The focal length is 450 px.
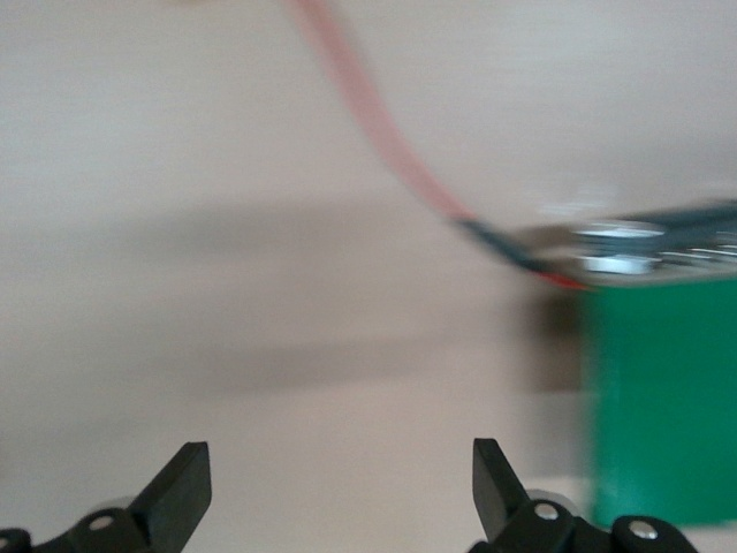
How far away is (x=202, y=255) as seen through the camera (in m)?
0.283

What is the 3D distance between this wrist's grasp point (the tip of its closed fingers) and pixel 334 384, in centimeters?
14.5

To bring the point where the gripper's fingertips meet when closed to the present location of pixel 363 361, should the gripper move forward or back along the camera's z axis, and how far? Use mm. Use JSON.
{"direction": "forward", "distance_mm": 138}

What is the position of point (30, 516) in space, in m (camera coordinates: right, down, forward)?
(-0.268, 0.185, 0.348)

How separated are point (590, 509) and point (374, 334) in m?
0.165

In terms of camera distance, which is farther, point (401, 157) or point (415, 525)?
point (415, 525)

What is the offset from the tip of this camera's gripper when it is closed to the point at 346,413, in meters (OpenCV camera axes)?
(-0.008, 0.030, 0.150)

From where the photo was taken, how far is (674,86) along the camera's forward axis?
0.249 m

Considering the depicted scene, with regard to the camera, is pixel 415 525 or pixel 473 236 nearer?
pixel 473 236

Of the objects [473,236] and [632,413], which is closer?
[632,413]

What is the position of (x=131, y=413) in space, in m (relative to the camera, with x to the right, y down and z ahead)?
(-0.173, 0.095, 0.319)

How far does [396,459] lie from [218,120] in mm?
257

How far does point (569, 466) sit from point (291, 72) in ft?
1.060

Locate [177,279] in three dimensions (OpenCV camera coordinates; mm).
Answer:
(-126, -1, 288)

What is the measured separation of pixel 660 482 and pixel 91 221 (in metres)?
0.368

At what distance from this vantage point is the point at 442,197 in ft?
0.883

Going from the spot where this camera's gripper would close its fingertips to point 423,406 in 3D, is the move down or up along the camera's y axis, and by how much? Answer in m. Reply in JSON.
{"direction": "down", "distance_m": 0.025}

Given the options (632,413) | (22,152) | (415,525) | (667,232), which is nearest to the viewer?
(667,232)

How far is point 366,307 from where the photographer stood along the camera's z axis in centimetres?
29.1

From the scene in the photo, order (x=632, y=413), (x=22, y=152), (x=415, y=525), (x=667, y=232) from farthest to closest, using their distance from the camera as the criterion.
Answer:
(x=415, y=525), (x=22, y=152), (x=632, y=413), (x=667, y=232)

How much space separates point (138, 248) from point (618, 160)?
29.9 cm

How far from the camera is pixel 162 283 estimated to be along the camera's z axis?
0.289 m

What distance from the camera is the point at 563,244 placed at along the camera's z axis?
276 mm

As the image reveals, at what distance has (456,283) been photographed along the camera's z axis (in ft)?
0.934

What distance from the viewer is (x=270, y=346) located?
0.301 m

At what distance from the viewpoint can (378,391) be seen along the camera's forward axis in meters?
0.309

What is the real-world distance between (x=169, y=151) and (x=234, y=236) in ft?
0.204
